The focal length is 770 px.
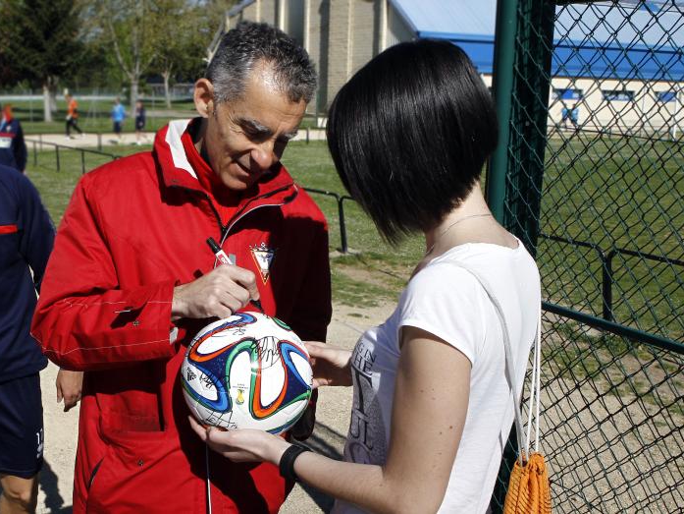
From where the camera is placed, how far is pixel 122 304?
2203 mm

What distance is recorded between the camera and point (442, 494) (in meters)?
1.60

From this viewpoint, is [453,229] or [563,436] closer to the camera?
[453,229]

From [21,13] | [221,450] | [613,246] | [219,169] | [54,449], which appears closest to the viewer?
[221,450]

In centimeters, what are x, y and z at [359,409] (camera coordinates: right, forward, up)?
(4, 188, -37)

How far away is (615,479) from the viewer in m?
4.84

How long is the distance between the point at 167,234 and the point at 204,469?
736 millimetres

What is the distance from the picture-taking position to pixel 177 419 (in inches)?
92.1

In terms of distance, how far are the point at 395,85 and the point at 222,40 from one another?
100 cm

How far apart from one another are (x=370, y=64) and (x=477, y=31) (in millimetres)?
35086

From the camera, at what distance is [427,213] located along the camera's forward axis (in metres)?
1.73

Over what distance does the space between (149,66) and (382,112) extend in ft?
166

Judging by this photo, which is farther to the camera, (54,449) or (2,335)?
(54,449)

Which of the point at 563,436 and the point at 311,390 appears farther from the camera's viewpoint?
the point at 563,436

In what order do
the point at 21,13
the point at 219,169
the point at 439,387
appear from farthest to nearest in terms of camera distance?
the point at 21,13 → the point at 219,169 → the point at 439,387

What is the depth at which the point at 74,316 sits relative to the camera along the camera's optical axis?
7.31ft

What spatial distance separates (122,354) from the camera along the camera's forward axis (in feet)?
7.19

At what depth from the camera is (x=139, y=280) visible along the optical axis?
2.35 metres

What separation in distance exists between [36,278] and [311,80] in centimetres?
198

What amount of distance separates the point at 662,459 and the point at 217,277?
4143 millimetres

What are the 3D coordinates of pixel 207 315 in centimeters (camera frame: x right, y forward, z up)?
(-37, 214, -16)

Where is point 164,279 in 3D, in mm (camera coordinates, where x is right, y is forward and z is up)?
(-544, 2346, -69)

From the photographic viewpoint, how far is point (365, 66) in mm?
1743
